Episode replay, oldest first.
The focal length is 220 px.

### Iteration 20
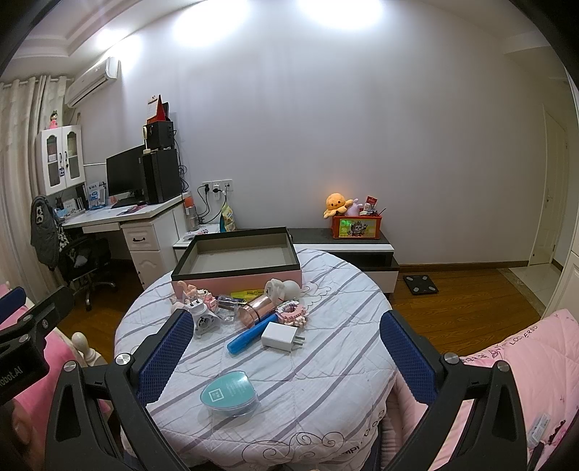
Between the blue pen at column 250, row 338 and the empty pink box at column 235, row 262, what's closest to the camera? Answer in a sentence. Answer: When the blue pen at column 250, row 338 and the empty pink box at column 235, row 262 are compared by distance to the camera, the closer is the blue pen.

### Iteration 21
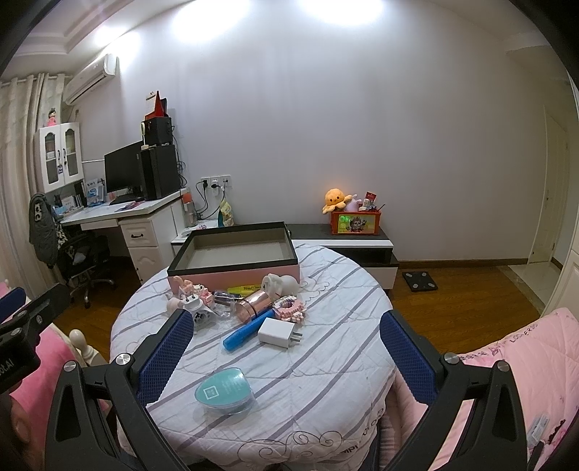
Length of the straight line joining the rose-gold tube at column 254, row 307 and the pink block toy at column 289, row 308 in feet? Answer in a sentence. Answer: The rose-gold tube at column 254, row 307 and the pink block toy at column 289, row 308 sit about 0.2 feet from each other.
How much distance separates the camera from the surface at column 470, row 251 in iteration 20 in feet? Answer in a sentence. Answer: The camera depth at the surface at column 470, row 251 in iteration 20 is 5.2 feet.
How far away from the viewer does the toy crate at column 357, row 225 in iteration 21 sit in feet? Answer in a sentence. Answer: The camera sees the toy crate at column 357, row 225 in iteration 21 at a depth of 4.6 feet.
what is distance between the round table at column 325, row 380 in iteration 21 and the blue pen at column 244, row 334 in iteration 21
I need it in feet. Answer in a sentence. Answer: Measured in 3D, the distance from the round table at column 325, row 380 in iteration 21 to the blue pen at column 244, row 334 in iteration 21 is 0.5 feet.
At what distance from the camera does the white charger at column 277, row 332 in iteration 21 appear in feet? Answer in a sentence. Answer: Measured from the camera, the white charger at column 277, row 332 in iteration 21 is 1.1 feet away.
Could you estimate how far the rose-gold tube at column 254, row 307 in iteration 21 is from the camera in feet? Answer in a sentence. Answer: The camera is separated from the rose-gold tube at column 254, row 307 in iteration 21 by 1.2 feet.
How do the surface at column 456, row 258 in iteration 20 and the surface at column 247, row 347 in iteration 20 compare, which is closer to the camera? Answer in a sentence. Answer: Out of the surface at column 456, row 258 in iteration 20 and the surface at column 247, row 347 in iteration 20, closest to the camera is the surface at column 247, row 347 in iteration 20.
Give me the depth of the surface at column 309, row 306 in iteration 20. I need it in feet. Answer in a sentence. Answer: The distance from the camera to the surface at column 309, row 306 in iteration 20 is 1.4 feet.
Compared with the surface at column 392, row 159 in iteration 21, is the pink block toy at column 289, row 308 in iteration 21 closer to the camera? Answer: yes
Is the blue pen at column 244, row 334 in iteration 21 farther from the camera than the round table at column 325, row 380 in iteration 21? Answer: yes
